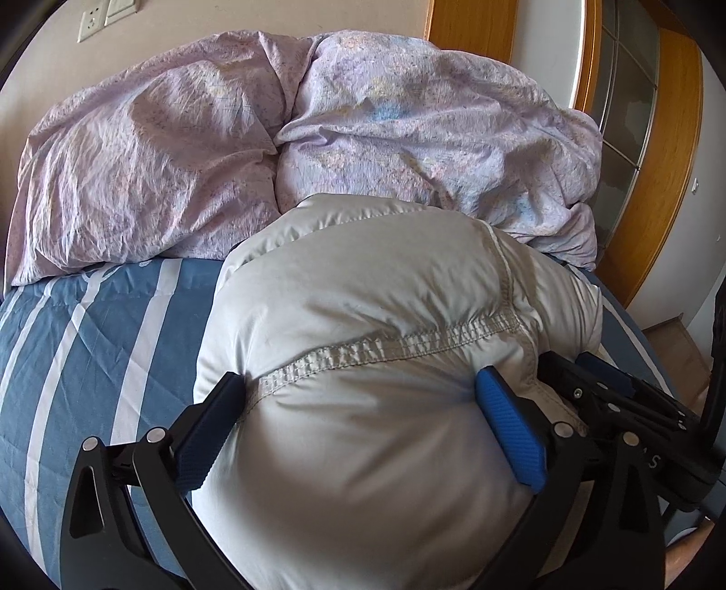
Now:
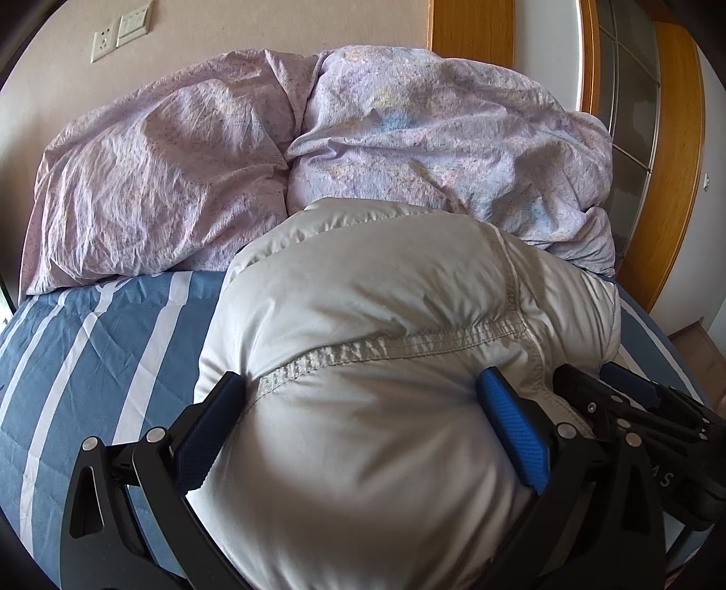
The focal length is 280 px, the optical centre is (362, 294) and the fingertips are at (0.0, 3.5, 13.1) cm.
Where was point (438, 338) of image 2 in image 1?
[435, 337]
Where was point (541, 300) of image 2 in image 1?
[532, 297]
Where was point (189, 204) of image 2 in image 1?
[178, 191]
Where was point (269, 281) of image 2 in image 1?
[265, 281]
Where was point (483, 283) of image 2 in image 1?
[478, 279]
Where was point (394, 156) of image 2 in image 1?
[384, 146]
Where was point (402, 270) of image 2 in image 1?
[398, 269]
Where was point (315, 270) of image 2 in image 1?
[312, 270]
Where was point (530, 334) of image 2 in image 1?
[523, 329]
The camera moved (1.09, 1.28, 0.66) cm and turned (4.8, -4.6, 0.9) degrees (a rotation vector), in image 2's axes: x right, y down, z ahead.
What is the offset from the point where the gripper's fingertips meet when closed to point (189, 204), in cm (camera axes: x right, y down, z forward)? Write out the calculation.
In image 1: (178, 191)
Lens distortion: too large to triangulate
Depth: about 26.0 cm
Right of the camera: about -19.4 cm
Down from the camera: about -10.2 cm
From the fingertips = (right, down, depth) - fingertips = (-19.4, -10.2, 26.0) - (0.0, 3.5, 13.1) = (-19.4, -13.7, 12.9) cm
Would closing now pinch that exact spot? no
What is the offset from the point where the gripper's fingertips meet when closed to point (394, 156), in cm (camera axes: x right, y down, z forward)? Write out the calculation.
In image 1: (384, 146)
Lens distortion: too large to triangulate
Depth: about 30.5 cm
Right of the camera: about 3.8 cm
Down from the camera: about -16.5 cm
From the fingertips = (right, down, depth) - fingertips = (3.8, -16.5, 30.5) - (0.0, 3.5, 13.1) = (3.8, -20.0, 17.4) cm
Would closing now pinch that exact spot? no
